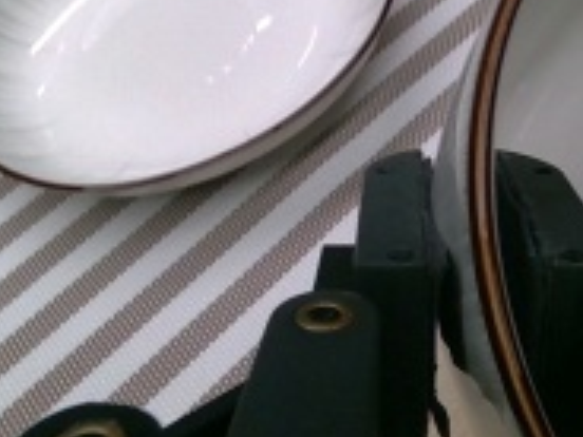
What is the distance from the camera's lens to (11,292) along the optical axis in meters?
0.26

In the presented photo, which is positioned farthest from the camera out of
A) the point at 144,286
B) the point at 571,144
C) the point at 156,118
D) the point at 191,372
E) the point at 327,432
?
the point at 156,118

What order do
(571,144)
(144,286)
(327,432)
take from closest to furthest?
(327,432), (571,144), (144,286)

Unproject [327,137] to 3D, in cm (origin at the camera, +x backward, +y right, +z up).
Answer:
(-25.5, 1.4, 3.0)

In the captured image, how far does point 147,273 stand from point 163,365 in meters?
0.04

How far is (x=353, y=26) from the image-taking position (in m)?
0.26

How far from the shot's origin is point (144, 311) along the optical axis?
9.43 inches

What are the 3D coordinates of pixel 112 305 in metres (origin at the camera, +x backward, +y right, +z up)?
(-0.244, -0.058, -0.029)

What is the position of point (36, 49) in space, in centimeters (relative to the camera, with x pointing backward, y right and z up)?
(-31.1, -10.8, 7.3)

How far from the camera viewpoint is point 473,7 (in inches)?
10.56

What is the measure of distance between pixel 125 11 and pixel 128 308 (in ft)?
0.48

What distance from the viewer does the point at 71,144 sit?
0.28m

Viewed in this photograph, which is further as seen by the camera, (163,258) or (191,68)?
(191,68)

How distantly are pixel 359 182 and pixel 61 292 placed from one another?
110 millimetres

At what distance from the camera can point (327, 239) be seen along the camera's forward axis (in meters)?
0.23

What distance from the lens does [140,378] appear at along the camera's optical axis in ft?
0.74

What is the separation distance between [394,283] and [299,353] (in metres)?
0.01

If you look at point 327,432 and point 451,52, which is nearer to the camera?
point 327,432

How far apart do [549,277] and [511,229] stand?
0.040ft

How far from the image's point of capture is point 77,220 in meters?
0.27

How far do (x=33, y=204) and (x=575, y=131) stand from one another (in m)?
0.22

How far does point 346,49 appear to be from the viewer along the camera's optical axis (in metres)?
0.26

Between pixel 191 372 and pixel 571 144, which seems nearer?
pixel 571 144
